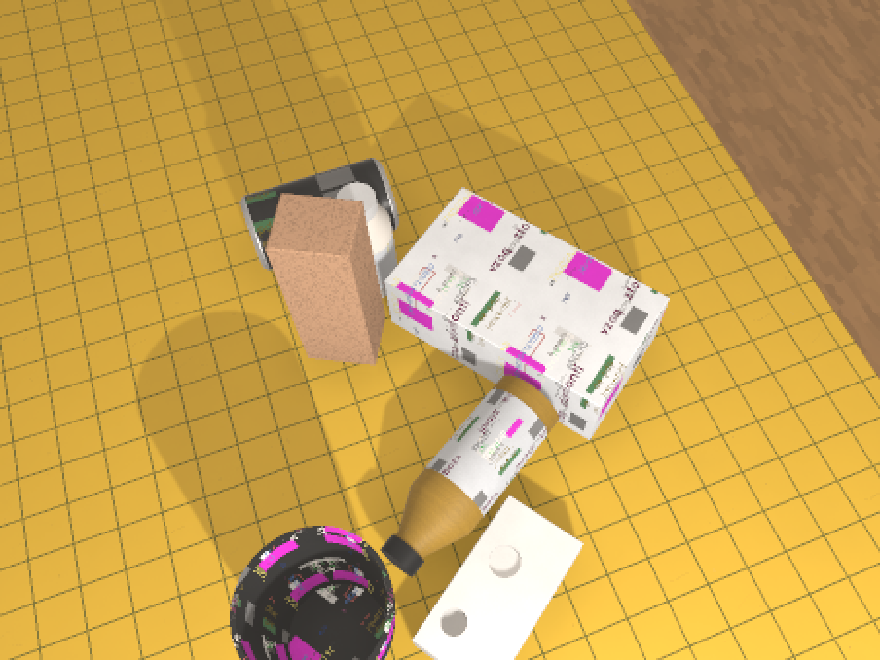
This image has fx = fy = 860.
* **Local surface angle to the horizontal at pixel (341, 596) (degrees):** 0 degrees
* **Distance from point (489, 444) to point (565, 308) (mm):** 121 millimeters
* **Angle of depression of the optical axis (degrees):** 62 degrees
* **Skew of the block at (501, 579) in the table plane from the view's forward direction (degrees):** 40 degrees
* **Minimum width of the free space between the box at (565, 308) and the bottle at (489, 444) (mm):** 5 millimeters
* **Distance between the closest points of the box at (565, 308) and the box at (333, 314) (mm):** 6 millimeters
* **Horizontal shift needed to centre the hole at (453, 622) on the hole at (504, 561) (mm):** 54 millimeters
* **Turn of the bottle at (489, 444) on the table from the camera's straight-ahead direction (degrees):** 44 degrees
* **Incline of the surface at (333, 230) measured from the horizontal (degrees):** 0 degrees
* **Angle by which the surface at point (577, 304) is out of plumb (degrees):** 90 degrees
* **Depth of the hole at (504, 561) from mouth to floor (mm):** 4 millimeters
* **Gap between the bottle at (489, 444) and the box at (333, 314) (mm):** 96 millimeters
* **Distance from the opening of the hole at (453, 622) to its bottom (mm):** 11 millimeters
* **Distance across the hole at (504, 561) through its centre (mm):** 23 millimeters
